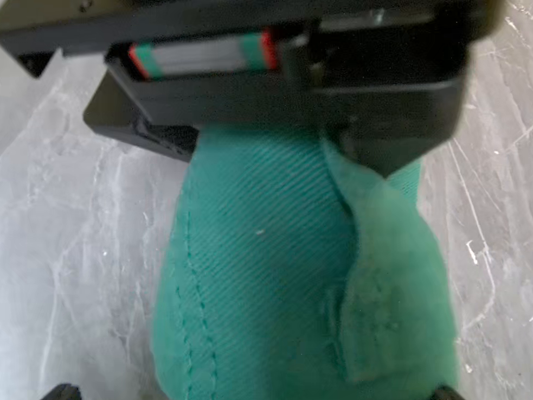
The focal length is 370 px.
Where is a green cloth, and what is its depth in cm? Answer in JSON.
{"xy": [306, 328], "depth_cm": 8.4}
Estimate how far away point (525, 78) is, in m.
0.265
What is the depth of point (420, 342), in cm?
8.7
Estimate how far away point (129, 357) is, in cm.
14.3
